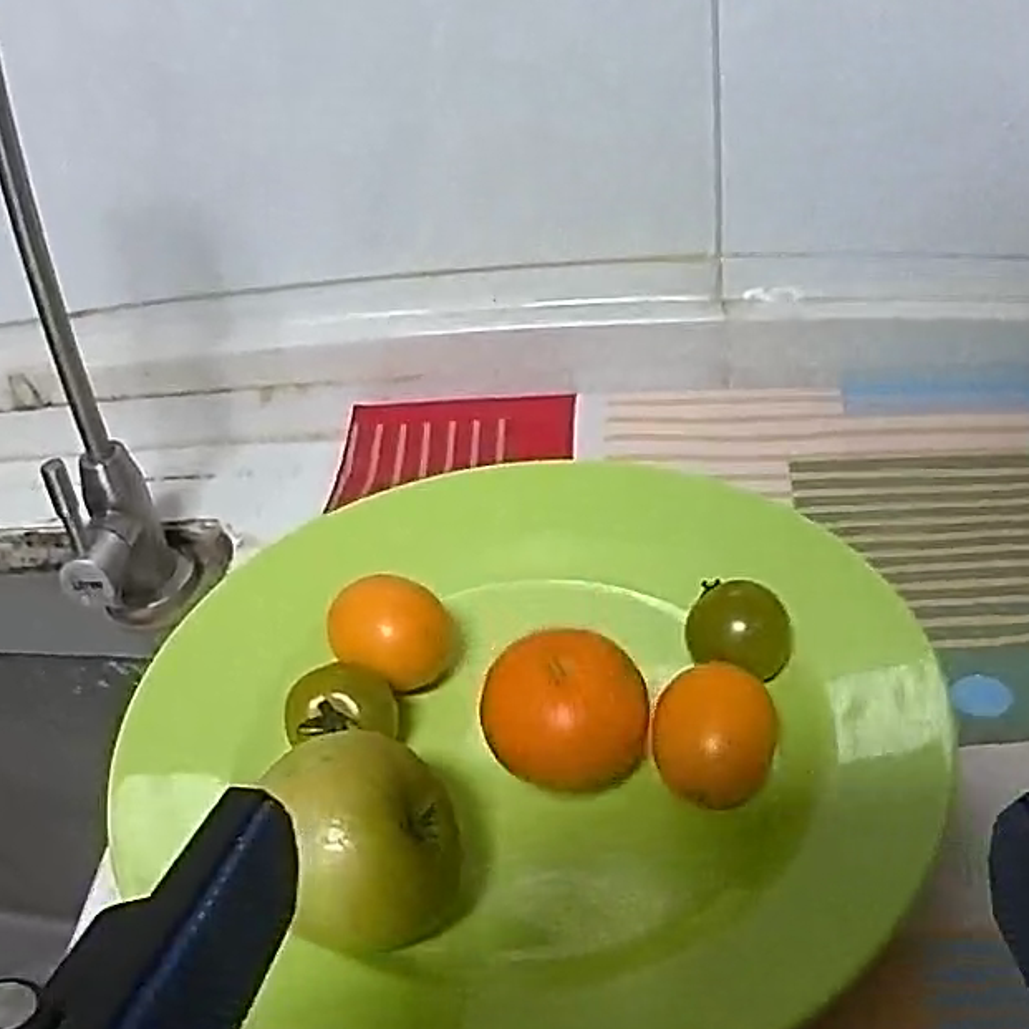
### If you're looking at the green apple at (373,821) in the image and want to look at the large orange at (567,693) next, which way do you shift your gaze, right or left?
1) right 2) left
1

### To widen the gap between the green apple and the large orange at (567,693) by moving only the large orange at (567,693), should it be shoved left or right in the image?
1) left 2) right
2

